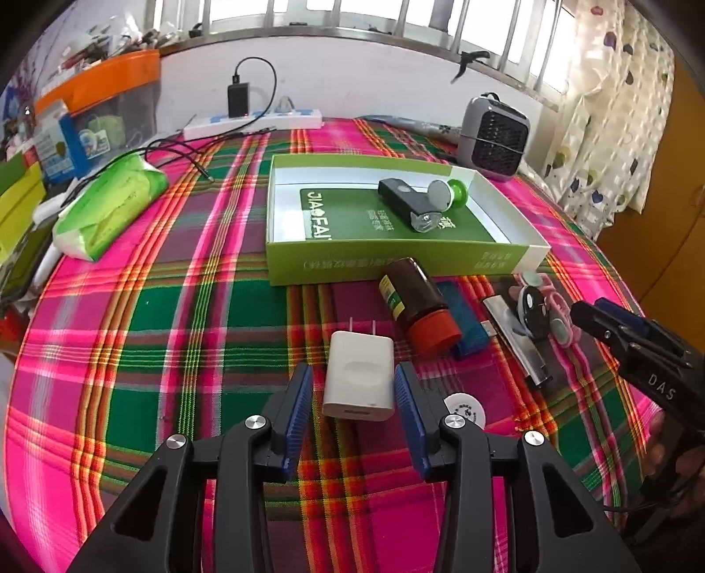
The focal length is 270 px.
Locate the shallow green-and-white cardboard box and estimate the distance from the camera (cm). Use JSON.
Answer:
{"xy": [345, 263], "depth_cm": 16.6}

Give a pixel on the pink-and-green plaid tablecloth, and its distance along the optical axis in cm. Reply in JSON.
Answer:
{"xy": [176, 331], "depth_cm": 14.1}

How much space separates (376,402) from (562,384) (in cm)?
15.0

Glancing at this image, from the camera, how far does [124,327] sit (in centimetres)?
13.4

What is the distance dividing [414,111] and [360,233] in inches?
19.60

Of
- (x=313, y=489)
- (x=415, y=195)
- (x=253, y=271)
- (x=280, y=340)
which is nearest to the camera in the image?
(x=313, y=489)

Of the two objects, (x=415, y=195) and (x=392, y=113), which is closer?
(x=415, y=195)

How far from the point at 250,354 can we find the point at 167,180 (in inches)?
9.55

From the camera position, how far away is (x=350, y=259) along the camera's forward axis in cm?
16.3

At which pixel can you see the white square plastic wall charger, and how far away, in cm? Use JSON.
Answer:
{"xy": [359, 381], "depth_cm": 11.8}

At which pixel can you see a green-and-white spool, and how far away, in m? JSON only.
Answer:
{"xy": [447, 194], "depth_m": 0.237}

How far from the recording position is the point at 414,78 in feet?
1.45

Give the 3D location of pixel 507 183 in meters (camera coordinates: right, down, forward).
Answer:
(0.273, -0.205, 0.387)

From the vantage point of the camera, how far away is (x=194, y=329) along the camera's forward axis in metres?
0.14

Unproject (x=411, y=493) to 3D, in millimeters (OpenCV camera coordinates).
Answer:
(28, 92, 103)

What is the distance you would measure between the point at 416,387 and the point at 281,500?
8.0cm

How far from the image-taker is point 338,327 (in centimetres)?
15.9

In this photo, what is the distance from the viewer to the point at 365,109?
495 millimetres

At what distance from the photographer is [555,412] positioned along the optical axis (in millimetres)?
133

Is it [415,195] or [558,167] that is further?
[558,167]

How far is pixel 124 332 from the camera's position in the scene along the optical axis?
131 mm

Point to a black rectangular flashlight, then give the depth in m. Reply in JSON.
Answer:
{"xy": [408, 201], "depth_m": 0.219}
